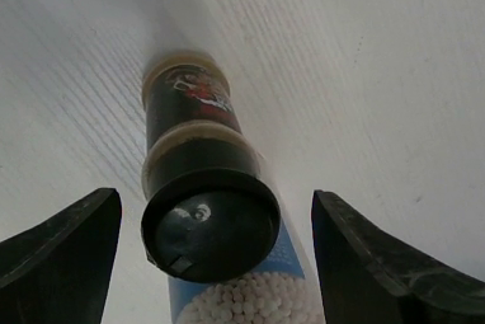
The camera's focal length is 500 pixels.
Measured at the fingertips, my distance to the black cap @ (212, 233) is 0.014 m.
